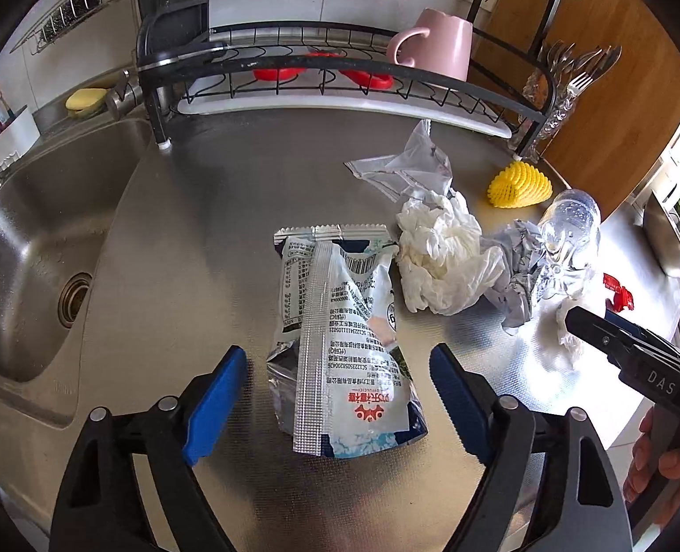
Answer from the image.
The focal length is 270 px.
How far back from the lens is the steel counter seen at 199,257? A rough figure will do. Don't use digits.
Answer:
One hundred forty-five millimetres
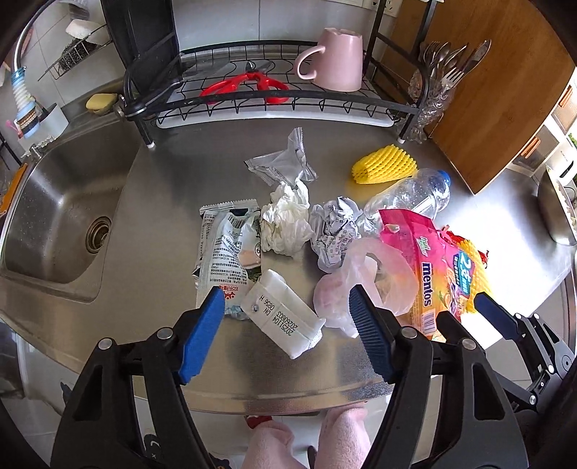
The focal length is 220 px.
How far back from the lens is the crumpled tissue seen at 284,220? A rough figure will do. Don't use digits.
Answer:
Two hundred millimetres
